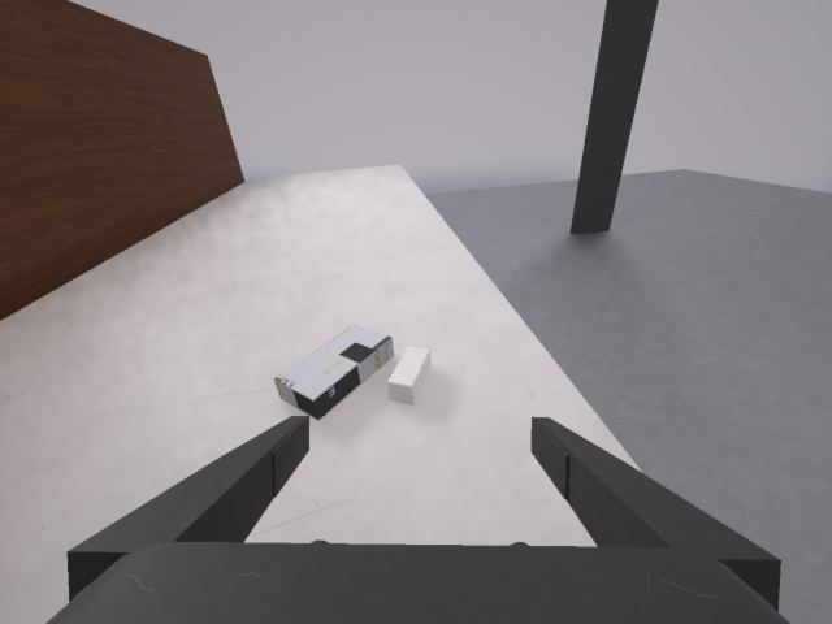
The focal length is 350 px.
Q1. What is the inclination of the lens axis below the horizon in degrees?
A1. 30

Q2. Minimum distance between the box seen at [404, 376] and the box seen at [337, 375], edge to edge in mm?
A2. 20

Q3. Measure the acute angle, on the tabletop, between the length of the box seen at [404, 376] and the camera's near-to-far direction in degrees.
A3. 21

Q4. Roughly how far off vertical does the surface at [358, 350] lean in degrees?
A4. 90

